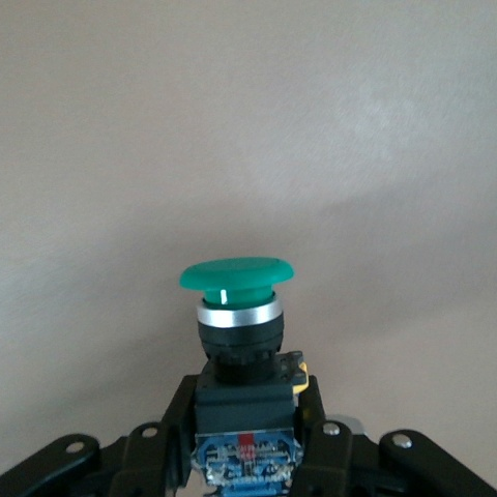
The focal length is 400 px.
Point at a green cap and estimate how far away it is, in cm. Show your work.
Location: (233, 284)
Endpoints: (179, 282), (281, 282)
Apparent size = 281 - 179 = 102 px
Real size ≈ 3.5 cm
Depth = focal length × real size / apparent size = 400 × 3.5 / 102 = 13.7 cm
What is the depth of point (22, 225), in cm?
22.9
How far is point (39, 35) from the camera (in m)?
0.21
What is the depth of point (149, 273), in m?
0.23
